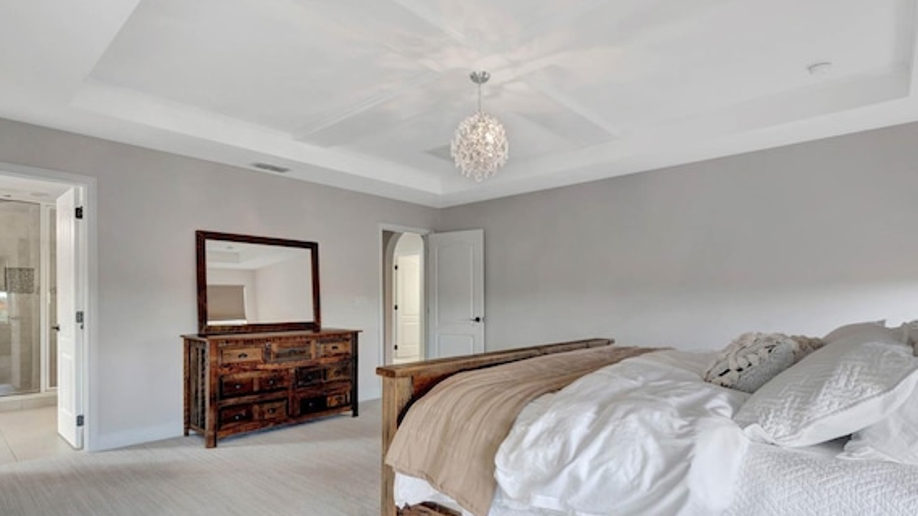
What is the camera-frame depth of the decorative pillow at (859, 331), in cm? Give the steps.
Edges: (823, 336), (886, 325)
True size across the view ≈ 28.0 cm
Apparent size = sqrt((886 - 823)^2 + (336 - 325)^2) = 64 px
Focal length ≈ 500 px
Distance = focal length * true size / apparent size = 500 * 28.0 / 64 = 218.8 cm
